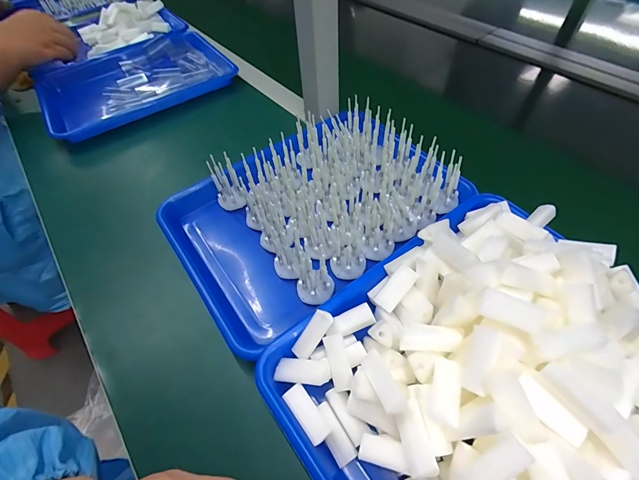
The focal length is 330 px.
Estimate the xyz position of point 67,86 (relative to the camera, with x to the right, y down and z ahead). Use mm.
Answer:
(-517, -315, 676)

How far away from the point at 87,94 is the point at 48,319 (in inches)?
30.21

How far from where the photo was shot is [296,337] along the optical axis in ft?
0.981

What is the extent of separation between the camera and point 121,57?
690 mm

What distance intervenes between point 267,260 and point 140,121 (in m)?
0.410

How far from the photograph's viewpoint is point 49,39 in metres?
0.653

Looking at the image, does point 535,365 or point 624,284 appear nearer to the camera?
point 535,365

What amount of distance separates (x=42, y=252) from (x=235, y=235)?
0.656 metres

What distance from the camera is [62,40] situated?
0.660 m

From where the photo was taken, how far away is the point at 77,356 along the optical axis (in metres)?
1.117

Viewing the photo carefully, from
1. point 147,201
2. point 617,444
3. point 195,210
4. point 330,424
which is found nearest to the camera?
point 617,444

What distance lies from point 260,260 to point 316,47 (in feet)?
0.948

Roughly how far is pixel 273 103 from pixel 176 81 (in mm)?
190

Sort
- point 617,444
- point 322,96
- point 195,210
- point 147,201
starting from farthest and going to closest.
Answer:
1. point 147,201
2. point 322,96
3. point 195,210
4. point 617,444

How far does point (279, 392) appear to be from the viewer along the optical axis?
0.277 metres

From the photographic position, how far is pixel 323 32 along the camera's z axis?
0.420 m

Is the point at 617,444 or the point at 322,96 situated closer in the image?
the point at 617,444

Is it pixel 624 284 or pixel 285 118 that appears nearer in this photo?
pixel 624 284

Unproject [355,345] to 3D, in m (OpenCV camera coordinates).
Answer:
(0.032, 0.096, 0.300)

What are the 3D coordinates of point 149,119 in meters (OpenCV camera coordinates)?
(-0.304, -0.216, 0.591)

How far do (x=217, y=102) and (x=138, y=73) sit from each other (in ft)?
0.698

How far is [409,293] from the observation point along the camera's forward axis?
0.313 m

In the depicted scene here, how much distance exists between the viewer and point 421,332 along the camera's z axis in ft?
0.865
